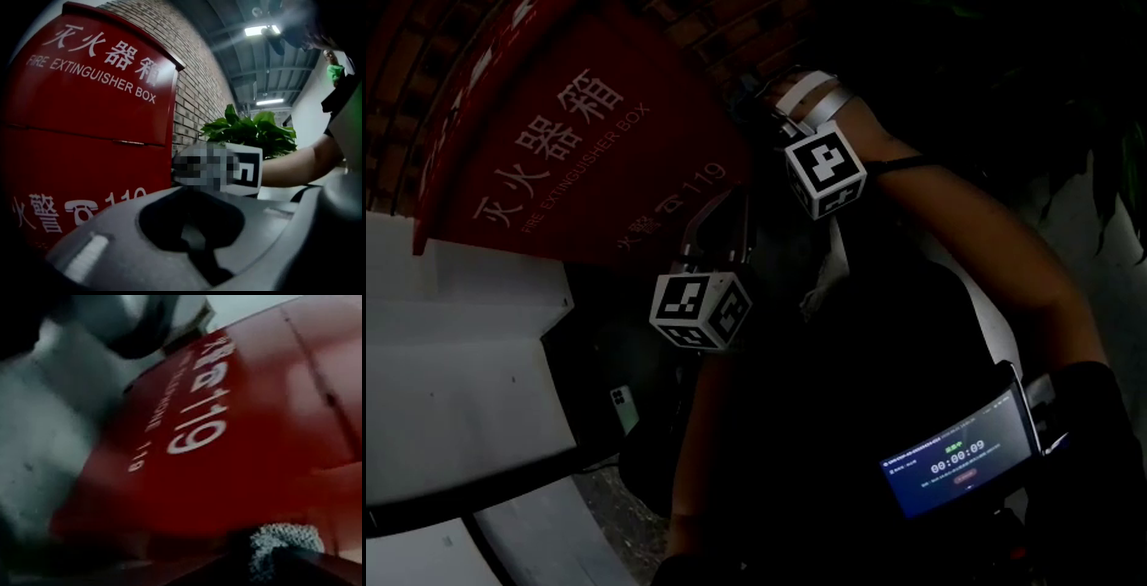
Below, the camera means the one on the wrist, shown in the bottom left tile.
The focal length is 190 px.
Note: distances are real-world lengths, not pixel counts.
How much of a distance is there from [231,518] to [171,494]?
0.050 m

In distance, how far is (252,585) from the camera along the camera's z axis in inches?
3.27

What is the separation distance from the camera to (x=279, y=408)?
4.15 inches

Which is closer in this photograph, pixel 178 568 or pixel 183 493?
pixel 178 568

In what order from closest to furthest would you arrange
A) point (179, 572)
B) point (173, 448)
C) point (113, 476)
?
point (179, 572) < point (173, 448) < point (113, 476)

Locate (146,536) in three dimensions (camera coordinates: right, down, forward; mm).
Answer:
(-25, 61, 125)

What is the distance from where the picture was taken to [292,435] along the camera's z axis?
87 millimetres

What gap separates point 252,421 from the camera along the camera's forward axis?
11.6 cm

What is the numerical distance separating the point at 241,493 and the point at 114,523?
0.362 feet

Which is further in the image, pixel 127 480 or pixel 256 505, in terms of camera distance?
pixel 127 480

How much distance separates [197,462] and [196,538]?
48 millimetres

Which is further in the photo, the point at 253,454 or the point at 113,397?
the point at 113,397

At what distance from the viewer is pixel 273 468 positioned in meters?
0.084

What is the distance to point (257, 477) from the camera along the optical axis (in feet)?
0.289

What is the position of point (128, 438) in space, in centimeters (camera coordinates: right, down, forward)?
(-6.0, -0.2, 23.8)

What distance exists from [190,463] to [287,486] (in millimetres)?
71

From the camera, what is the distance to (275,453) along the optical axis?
89 millimetres

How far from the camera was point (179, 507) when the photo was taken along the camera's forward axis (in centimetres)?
11.4

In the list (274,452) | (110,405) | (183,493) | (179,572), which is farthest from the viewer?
(110,405)

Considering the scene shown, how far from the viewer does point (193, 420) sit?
165 mm

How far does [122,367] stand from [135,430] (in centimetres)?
25.6

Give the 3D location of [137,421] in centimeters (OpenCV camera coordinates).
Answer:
(-5.4, -2.4, 25.7)

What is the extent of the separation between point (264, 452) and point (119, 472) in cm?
15.0
